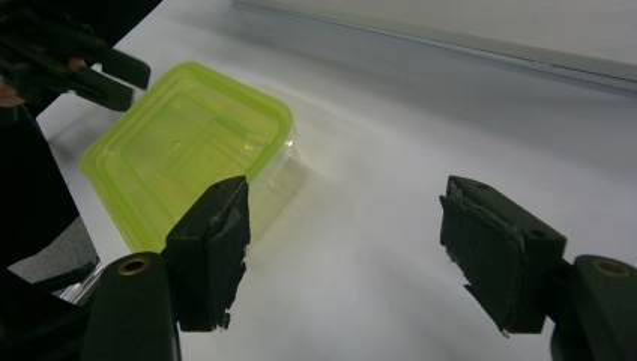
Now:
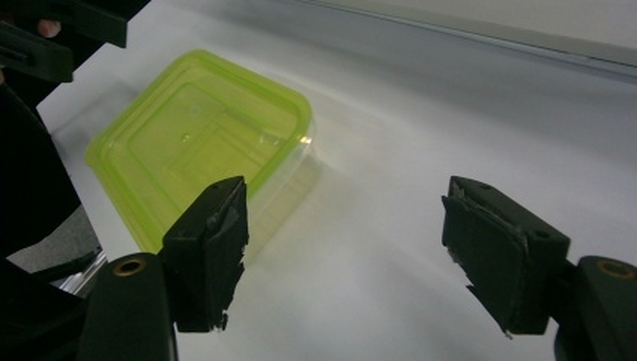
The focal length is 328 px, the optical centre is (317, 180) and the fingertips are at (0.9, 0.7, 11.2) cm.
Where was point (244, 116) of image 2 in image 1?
[232, 124]
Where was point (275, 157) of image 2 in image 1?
[258, 160]
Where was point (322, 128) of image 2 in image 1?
[304, 133]
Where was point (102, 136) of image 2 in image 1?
[98, 144]
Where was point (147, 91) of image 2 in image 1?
[141, 101]
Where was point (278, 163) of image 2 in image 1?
[261, 166]
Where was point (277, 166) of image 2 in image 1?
[260, 169]
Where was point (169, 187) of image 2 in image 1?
[161, 193]
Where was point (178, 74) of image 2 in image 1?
[170, 85]
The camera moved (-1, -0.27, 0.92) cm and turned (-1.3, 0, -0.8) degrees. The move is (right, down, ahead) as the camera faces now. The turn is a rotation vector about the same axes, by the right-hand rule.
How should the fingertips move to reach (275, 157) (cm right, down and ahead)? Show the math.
Match in image 1: (258, 160)
Lens distortion: small
Corrected for the turn = (258, 160) rotated by (1.3, 0, 0.8) degrees = (258, 152)
Disparity in x = 258 - 275 = -17 px
Pixels from centre = 258 - 317 = -59 px
Depth = (focal length * move right - pixels from centre * move ahead) / disparity = (328 * (-1) - (-59) * 0.92) / (-17) = (-328 - (-54.28)) / (-17) = -273.72 / (-17) = 16.1 cm
Right of the camera = (x - centre x) * depth / focal length = (275 - 317) * 16.1 / 328 = -2.1 cm
Down from the camera = (y - centre y) * depth / focal length = (157 - 180) * 16.1 / 328 = -1.1 cm
Offset = (right, down, depth) - fingertips = (-2.1, -1.1, 16.1) - (0.9, 0.7, 11.2) = (-3.0, -1.8, 4.9) cm
If I closed now, would that point be between the fingertips? no
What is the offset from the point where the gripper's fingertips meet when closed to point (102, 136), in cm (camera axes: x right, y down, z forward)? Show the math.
Match in image 1: (98, 144)
Lens distortion: small
Corrected for the turn = (98, 144) rotated by (1.3, 0, 0.8) degrees = (98, 133)
Disparity in x = 98 - 102 = -4 px, too small to triangulate
Estimated depth: about 23.5 cm
Right of the camera: about -15.6 cm
Down from the camera: about -3.2 cm
Offset = (right, down, depth) - fingertips = (-15.6, -3.2, 23.5) - (0.9, 0.7, 11.2) = (-16.5, -3.9, 12.3) cm
If I closed now, would that point be between the fingertips? no
